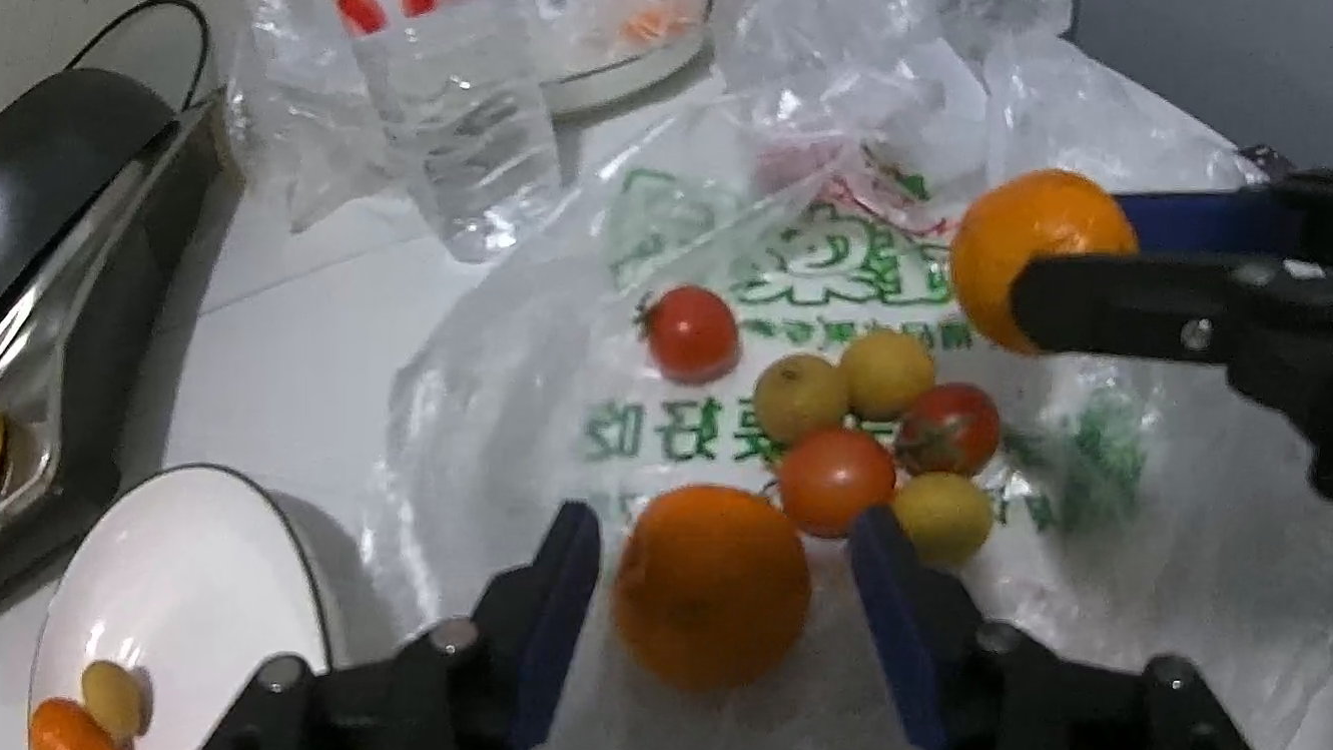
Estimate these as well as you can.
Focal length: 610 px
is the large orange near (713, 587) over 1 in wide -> Yep.
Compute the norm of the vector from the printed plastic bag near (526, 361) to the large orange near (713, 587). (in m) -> 0.09 m.
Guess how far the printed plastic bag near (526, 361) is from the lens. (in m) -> 0.17 m.
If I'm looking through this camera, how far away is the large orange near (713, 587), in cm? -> 11 cm.
